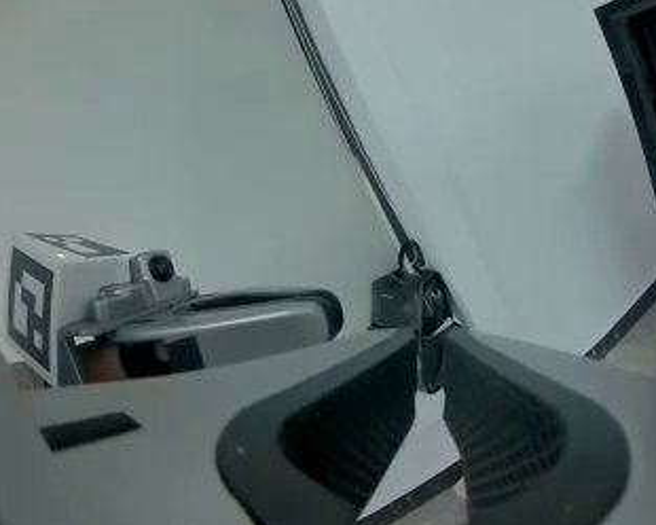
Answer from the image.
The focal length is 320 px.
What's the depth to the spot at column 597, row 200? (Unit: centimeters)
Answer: Its depth is about 73.0 centimeters.
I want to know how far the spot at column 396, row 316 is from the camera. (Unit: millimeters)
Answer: The depth is 864 millimeters.
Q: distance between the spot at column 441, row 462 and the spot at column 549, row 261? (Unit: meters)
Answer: Roughly 0.706 meters.
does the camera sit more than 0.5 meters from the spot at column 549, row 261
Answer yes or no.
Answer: yes
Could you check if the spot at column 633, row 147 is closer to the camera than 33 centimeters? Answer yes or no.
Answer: no
